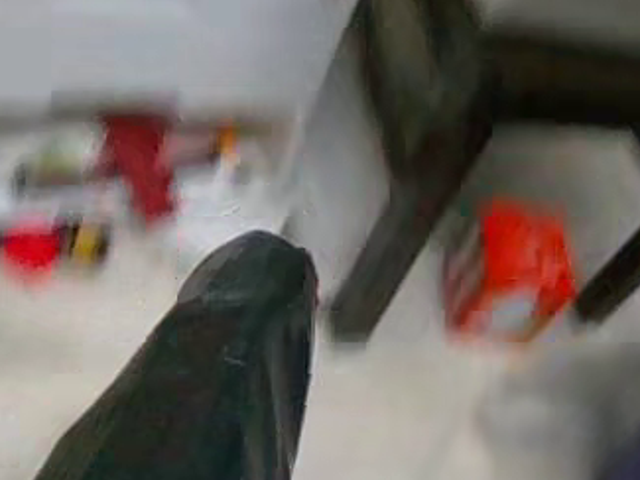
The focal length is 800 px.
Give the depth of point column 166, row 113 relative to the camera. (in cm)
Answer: 89.4 centimetres
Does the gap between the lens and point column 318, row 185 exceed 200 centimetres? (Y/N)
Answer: N
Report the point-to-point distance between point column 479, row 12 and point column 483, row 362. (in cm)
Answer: 46.6 centimetres
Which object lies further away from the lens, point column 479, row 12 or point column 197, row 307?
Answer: Point column 479, row 12
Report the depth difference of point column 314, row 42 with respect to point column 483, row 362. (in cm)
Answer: -17.0 centimetres
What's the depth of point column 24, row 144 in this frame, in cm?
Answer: 87.8 centimetres
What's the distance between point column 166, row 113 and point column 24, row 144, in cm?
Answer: 14.4 centimetres
